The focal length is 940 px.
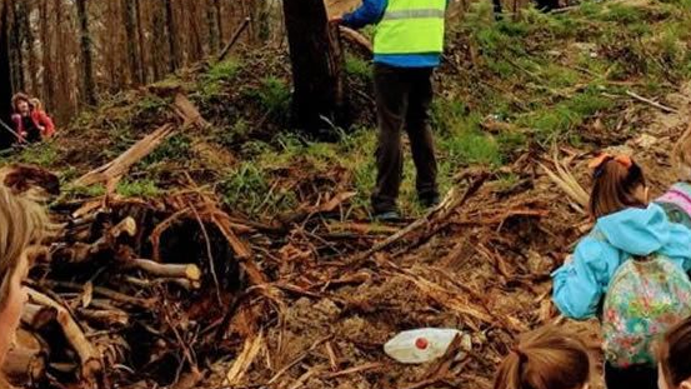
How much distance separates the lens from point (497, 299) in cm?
580

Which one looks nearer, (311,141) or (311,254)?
(311,254)

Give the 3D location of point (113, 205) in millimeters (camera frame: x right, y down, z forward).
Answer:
(-1540, 72, 6534)

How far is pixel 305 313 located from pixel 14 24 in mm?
26191

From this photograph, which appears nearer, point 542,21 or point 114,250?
point 114,250

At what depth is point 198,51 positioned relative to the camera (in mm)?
35700

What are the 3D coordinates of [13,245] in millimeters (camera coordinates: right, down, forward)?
(-588, 90, 1763)

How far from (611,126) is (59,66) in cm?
3230

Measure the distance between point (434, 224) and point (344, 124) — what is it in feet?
8.56

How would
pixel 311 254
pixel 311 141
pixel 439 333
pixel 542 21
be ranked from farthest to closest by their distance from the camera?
pixel 542 21, pixel 311 141, pixel 311 254, pixel 439 333

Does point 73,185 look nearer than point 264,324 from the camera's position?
No

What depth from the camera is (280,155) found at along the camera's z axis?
825 centimetres

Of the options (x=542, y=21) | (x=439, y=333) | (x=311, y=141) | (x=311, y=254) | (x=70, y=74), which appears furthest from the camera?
(x=70, y=74)

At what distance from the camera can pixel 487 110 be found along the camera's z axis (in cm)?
964

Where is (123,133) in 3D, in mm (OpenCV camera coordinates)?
(-2160, -608, 9551)

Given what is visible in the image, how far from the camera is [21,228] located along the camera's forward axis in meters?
1.79

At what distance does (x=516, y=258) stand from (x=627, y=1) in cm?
850

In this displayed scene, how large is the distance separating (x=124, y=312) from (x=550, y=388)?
3.77 metres

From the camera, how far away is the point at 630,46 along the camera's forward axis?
36.2 ft

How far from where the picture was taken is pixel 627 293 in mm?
3344

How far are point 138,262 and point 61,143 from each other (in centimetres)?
416

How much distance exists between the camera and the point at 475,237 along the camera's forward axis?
6448 millimetres

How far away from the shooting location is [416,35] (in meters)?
6.57
